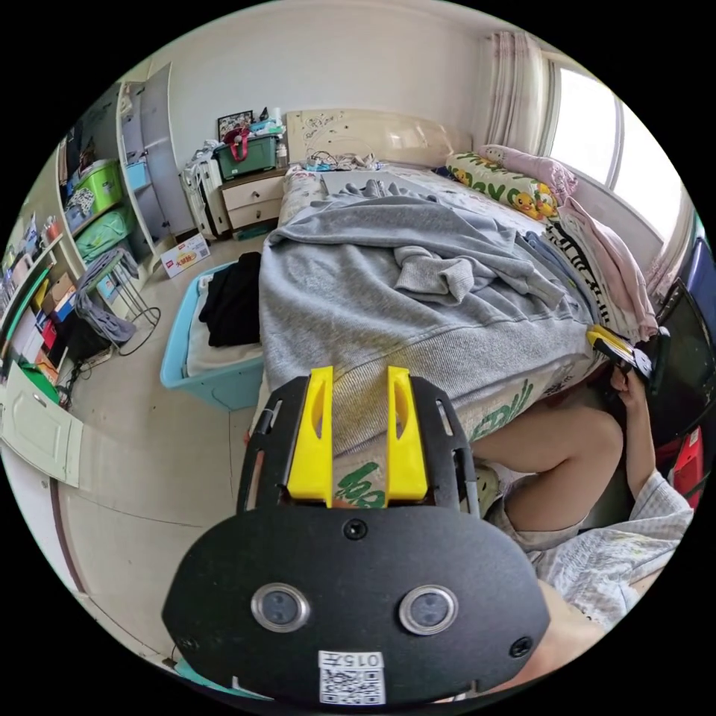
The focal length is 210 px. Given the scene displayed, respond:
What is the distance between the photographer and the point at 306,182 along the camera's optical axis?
141.5 centimetres

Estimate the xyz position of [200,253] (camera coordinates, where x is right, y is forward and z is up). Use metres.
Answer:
(-2.095, 2.038, 1.463)

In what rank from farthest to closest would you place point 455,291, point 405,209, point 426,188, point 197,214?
1. point 197,214
2. point 426,188
3. point 405,209
4. point 455,291

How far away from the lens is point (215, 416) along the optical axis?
41.44 inches

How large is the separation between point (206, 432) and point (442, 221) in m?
1.499

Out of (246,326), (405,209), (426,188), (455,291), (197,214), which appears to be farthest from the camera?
(197,214)

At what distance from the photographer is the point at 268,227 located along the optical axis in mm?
2393

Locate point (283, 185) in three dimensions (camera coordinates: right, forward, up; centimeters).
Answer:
(-96.8, 195.7, 226.1)

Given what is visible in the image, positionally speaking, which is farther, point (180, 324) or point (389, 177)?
point (389, 177)

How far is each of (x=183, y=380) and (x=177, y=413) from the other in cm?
64.2

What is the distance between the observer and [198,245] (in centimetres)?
195.8

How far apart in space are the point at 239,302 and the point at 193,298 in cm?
52.9

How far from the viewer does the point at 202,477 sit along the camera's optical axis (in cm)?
85.8

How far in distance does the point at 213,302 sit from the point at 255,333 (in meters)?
0.337

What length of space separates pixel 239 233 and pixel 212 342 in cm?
248.3

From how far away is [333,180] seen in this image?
1.332 m

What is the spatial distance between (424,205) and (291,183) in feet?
6.181

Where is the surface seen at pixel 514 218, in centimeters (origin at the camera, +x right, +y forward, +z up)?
(119.5, 111.3, 112.5)

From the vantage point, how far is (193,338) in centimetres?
88.6

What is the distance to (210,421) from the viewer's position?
1.034 metres

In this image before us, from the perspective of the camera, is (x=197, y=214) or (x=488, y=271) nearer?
(x=488, y=271)

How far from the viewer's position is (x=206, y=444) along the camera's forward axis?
0.961m

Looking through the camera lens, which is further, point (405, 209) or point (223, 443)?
point (223, 443)
